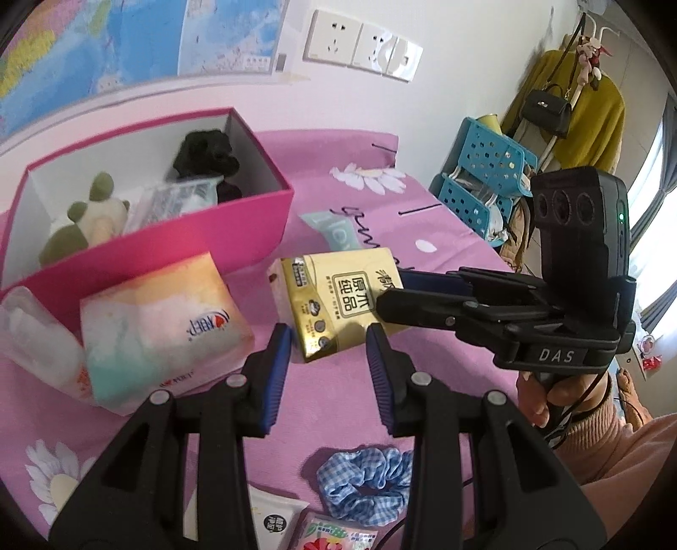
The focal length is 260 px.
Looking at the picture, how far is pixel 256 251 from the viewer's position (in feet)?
0.804

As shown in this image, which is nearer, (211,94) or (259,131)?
(211,94)

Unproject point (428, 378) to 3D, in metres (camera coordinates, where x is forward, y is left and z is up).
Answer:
(0.076, -0.033, -0.037)

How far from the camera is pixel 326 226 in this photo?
0.310m

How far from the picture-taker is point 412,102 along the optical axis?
47.0 cm

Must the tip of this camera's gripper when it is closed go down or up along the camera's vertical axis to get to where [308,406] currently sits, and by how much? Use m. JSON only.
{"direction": "down", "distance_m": 0.076}

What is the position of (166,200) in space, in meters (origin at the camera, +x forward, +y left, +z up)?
(0.197, 0.145, 0.059)

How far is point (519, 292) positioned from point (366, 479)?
0.559 feet

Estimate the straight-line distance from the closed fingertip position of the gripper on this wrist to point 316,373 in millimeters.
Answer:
93

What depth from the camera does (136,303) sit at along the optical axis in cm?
14.3

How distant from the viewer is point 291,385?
19.3 centimetres

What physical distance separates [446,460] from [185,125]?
0.350 metres

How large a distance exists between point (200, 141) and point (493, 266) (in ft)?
1.470

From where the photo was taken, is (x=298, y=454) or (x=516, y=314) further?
(x=298, y=454)

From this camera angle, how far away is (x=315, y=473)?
0.491 feet

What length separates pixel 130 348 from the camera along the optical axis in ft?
0.402

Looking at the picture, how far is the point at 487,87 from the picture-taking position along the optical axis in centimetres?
55.5

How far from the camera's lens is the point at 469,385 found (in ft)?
0.748

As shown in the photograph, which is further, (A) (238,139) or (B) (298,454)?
(A) (238,139)

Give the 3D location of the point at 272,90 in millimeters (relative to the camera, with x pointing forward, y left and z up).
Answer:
(308, 80, 253)

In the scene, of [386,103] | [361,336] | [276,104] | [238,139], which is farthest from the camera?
[386,103]

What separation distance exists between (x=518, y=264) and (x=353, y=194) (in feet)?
3.191

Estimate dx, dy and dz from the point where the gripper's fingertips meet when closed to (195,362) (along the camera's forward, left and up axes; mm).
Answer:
(8, 82, -25)

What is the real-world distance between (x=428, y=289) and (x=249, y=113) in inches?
13.20

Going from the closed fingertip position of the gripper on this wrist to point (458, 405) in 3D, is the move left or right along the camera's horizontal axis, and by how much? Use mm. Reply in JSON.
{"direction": "right", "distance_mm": 42}

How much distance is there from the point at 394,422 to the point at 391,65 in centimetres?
51.9

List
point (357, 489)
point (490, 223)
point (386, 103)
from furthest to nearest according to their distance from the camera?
point (490, 223)
point (386, 103)
point (357, 489)
